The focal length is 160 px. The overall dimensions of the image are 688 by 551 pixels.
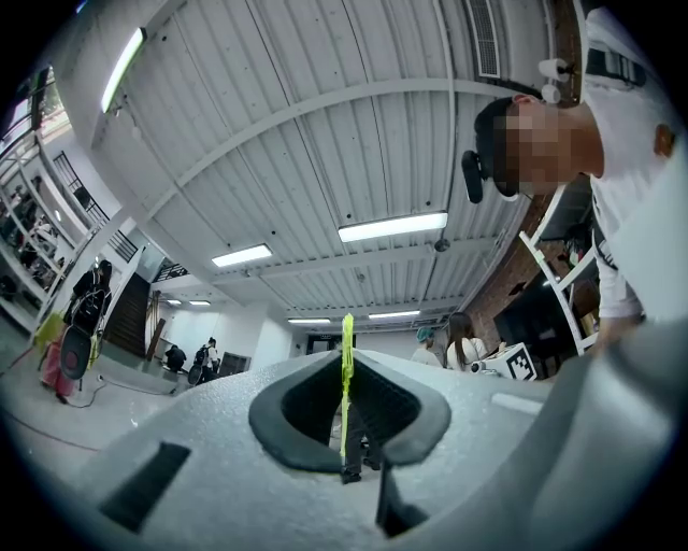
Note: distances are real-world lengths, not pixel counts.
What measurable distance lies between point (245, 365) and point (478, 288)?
526.0 centimetres

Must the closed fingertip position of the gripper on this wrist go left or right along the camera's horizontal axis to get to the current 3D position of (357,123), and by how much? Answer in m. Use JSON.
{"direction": "right", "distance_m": 0.120}

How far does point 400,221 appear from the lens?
1.619 meters

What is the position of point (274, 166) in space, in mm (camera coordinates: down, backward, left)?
(-1175, -1531, 763)

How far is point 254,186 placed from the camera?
1712 mm

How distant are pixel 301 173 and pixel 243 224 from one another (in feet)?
4.047

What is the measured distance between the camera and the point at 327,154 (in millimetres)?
1455

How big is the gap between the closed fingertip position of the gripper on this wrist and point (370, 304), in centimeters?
410.7

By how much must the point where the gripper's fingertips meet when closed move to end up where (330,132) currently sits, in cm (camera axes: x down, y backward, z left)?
(-140.0, -117.1, 13.5)

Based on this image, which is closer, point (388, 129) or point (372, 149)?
point (388, 129)

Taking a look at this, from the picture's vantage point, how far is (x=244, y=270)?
8.557ft

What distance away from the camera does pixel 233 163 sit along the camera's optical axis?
1.446 meters

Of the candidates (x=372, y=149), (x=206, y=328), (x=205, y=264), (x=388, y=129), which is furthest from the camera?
(x=206, y=328)

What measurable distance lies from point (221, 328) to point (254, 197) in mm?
3966

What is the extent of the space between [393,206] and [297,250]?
5.316 ft

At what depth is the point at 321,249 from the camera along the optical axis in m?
2.560

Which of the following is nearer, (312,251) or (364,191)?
(364,191)

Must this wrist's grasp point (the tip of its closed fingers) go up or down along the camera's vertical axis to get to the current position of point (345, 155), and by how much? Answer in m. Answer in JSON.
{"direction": "up", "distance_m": 1.257}

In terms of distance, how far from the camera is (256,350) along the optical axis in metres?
3.287

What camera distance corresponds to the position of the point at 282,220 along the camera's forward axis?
2124 mm

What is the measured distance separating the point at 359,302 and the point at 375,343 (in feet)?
4.620

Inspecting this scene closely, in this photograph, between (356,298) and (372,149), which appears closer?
(372,149)

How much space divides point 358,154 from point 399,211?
0.865 m

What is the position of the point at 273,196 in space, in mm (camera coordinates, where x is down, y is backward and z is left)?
(-951, -1830, 876)

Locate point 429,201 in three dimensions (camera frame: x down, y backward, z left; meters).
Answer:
(-0.879, -1.790, -1.064)

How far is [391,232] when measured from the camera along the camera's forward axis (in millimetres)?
1747

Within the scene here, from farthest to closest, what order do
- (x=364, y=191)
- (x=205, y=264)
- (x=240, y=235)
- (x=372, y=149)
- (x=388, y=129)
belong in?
(x=205, y=264), (x=240, y=235), (x=364, y=191), (x=372, y=149), (x=388, y=129)
